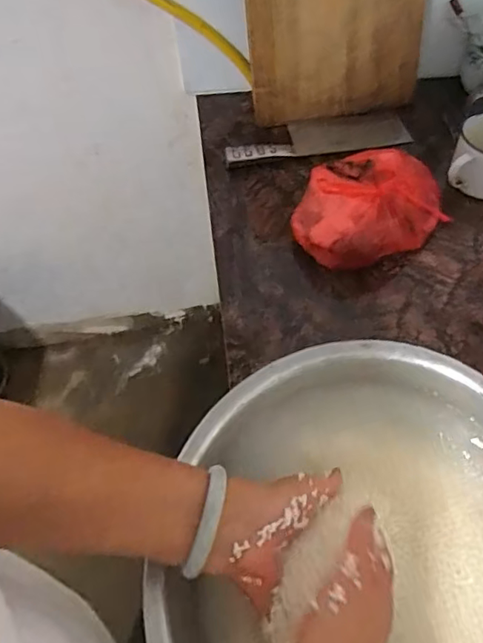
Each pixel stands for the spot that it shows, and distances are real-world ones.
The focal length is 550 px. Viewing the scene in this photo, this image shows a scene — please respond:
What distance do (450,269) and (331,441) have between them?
1.029ft

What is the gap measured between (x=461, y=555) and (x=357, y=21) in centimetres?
70.7

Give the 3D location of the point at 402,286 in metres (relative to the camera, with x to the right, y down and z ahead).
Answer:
(0.220, -0.051, 0.719)

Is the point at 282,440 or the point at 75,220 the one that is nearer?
the point at 282,440

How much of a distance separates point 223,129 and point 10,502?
71.6 cm

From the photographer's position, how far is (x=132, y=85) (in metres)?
0.934

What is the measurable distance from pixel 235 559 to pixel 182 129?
79.6cm

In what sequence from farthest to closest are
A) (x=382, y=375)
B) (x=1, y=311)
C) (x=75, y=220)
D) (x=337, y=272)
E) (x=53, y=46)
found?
(x=1, y=311)
(x=75, y=220)
(x=53, y=46)
(x=337, y=272)
(x=382, y=375)

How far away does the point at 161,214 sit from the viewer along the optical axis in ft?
3.924

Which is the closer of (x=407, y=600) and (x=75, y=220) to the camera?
(x=407, y=600)

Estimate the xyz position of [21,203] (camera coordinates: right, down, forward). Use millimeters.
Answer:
(-420, -248, 1141)

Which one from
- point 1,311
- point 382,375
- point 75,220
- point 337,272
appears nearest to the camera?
point 382,375

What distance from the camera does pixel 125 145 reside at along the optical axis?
1044 millimetres

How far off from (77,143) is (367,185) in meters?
0.598

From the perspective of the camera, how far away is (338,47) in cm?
78.0

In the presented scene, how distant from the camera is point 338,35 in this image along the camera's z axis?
2.505 feet

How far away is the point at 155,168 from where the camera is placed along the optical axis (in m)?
1.089

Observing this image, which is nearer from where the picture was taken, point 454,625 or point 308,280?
point 454,625

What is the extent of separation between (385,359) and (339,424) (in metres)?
0.079

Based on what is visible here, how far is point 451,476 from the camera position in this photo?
0.533 metres

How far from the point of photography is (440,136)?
91.9 cm

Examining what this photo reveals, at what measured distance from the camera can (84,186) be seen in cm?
111.1

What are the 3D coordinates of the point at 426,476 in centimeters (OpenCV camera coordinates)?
(18.0, 14.2, 53.7)
